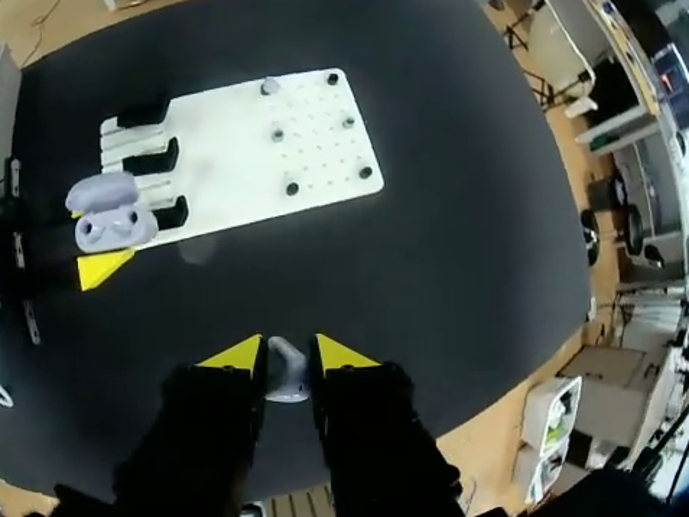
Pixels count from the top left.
From the lens, the small pale earbud located at (x=285, y=374) is about 9.6cm away.
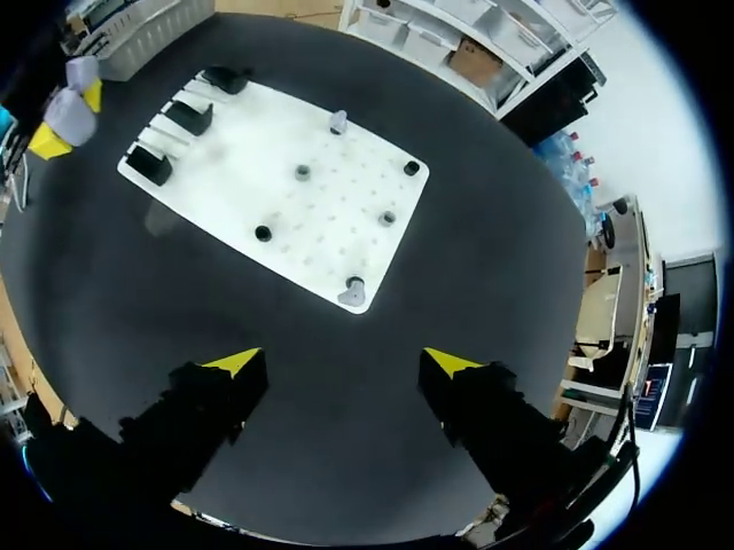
From the lens, pixel (x=525, y=366) is about 23.4cm away.
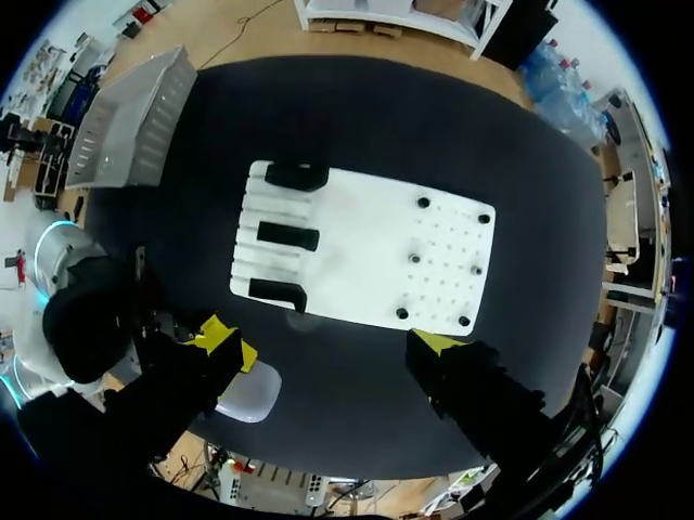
From the lens, the board located at (x=358, y=249) is about 23.8cm away.
